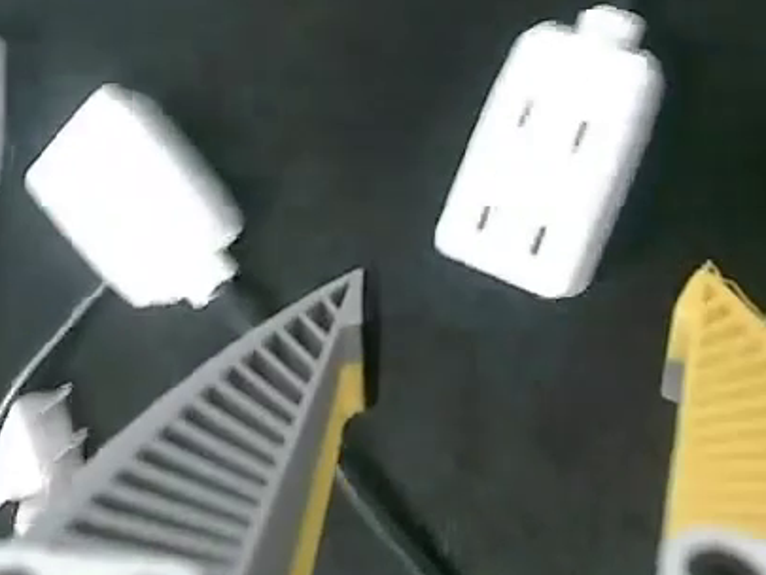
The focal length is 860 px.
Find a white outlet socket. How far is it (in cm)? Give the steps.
Pixel: (557, 156)
Edges: (501, 279), (615, 9)
Apparent span = √((615 - 501)² + (279 - 9)²) = 293 px
Actual span ≈ 5.3 cm
Depth = focal length × actual span / apparent span = 860 × 5.3 / 293 = 15.6 cm
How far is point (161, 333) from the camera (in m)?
0.233
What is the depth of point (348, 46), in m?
0.217
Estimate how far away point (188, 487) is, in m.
0.086
